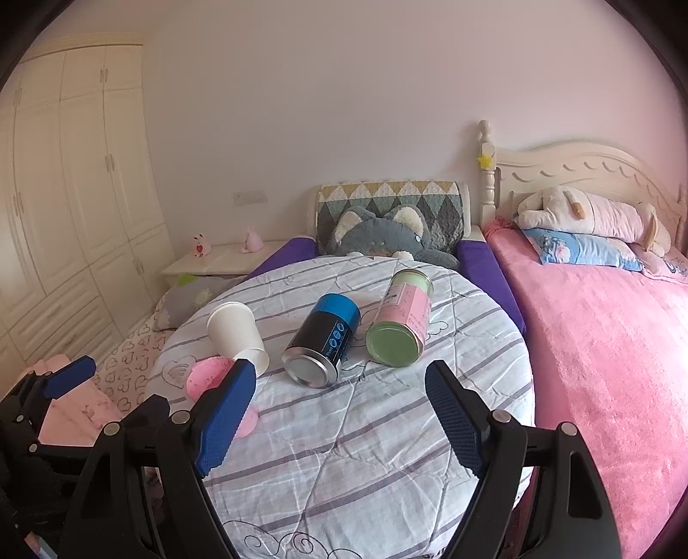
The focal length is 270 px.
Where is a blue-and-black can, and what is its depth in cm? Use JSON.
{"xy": [311, 357], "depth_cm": 26.6}
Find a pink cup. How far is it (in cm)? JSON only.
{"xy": [206, 375], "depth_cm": 24.8}
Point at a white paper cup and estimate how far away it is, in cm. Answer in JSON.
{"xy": [232, 330], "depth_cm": 31.1}
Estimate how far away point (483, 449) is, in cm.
6.1
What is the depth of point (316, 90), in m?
1.063
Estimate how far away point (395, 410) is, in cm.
24.8
